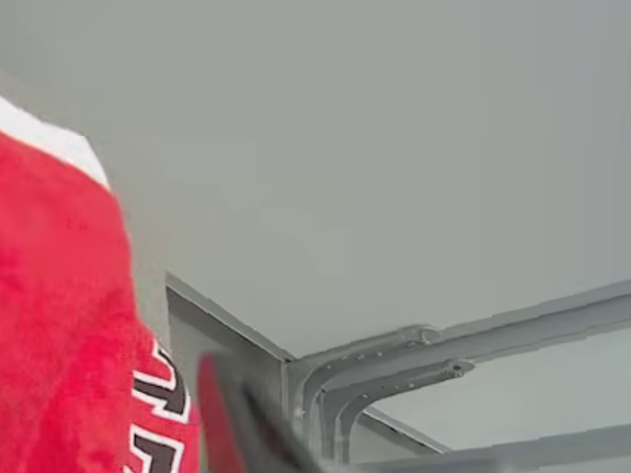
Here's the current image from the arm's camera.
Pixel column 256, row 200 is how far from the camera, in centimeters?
About 70.3 cm

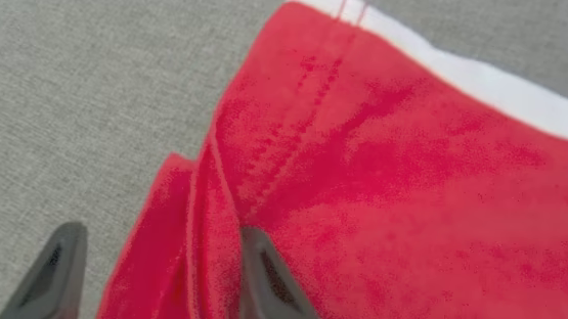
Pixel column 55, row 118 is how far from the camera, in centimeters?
About 17.9 cm

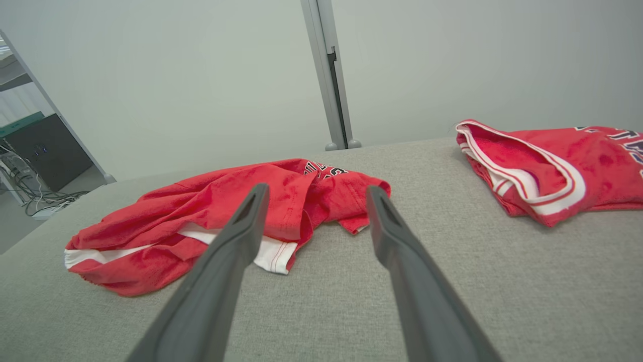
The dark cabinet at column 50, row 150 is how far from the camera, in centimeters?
About 177.0 cm

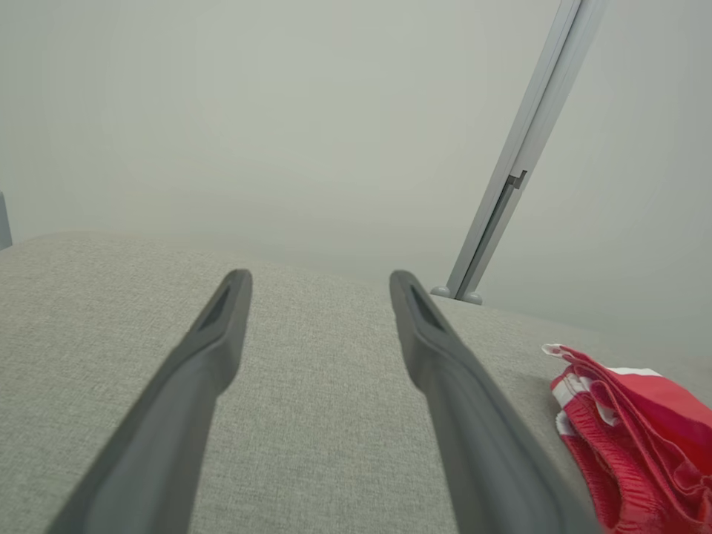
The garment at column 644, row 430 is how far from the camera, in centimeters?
About 23.0 cm

